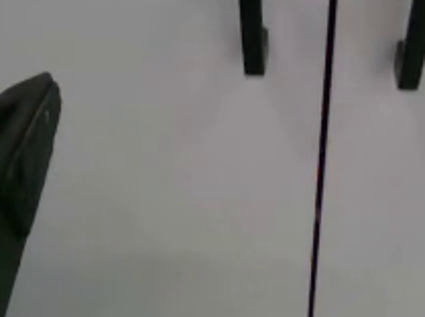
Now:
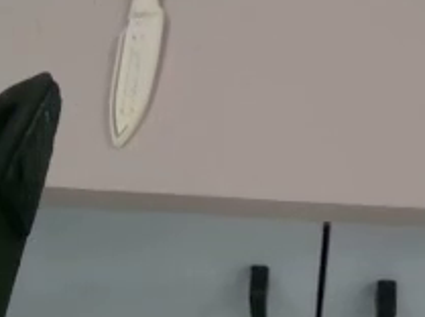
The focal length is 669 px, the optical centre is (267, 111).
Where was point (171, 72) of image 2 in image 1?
out of view
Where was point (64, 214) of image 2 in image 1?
out of view
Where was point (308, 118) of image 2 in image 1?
out of view
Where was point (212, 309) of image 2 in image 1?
out of view
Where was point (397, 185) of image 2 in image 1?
out of view
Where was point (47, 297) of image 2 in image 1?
out of view
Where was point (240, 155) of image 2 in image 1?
out of view
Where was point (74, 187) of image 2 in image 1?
out of view
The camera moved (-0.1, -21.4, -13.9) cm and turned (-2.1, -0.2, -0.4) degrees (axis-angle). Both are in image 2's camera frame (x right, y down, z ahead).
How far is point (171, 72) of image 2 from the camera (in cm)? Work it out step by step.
Same point in image 1: out of view, so can't triangulate
Estimated depth ~ 40.2 cm
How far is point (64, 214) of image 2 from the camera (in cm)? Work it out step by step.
Same point in image 1: out of view, so can't triangulate
Estimated depth ~ 38.4 cm
